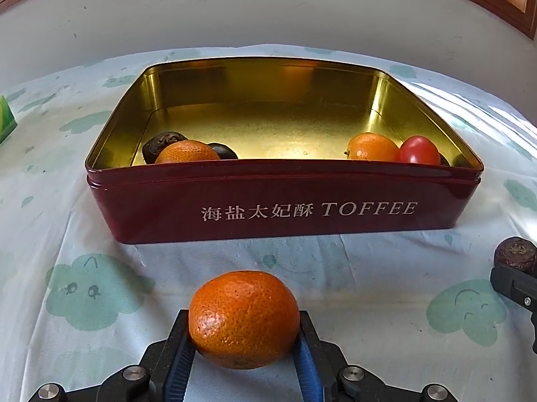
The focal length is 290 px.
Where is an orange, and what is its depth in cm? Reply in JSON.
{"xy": [241, 315], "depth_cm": 9.2}
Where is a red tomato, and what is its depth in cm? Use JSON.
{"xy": [418, 149], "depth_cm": 14.5}
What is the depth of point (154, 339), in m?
0.12
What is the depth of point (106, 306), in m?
0.13
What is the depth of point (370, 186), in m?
0.13
